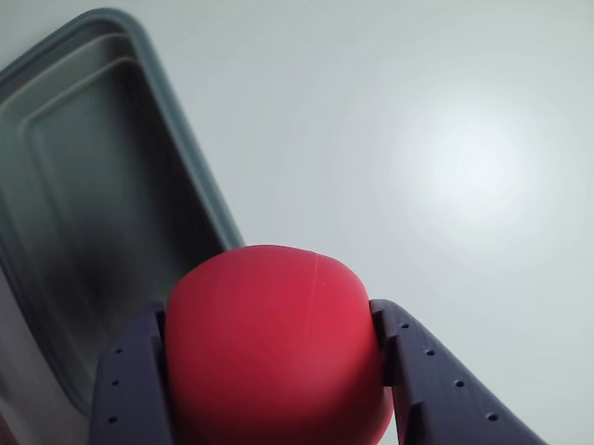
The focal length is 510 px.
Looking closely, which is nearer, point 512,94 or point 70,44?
point 70,44

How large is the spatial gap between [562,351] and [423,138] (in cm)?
15.9

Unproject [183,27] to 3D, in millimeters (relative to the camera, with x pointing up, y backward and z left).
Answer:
(117, -279, 92)

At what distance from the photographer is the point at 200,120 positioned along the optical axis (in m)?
0.279

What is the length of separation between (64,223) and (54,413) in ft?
0.441

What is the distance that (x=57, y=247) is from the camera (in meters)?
0.245

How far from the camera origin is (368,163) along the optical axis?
279 mm

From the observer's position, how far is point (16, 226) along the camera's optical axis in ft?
0.694

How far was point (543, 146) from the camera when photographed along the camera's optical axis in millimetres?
279

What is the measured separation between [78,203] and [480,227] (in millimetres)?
232

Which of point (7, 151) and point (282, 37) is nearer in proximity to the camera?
point (7, 151)

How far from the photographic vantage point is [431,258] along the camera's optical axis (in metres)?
0.279

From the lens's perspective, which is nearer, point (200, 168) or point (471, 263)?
point (200, 168)

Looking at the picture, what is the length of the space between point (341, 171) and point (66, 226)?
16.2 cm

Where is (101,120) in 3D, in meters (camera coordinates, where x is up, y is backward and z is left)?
(0.058, -0.266, 0.137)

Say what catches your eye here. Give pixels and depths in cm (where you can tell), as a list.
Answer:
- red ball (274, 348)
- grey container (84, 185): 26.4 cm

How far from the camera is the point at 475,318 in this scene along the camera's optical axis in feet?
0.917

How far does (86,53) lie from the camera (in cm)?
20.7
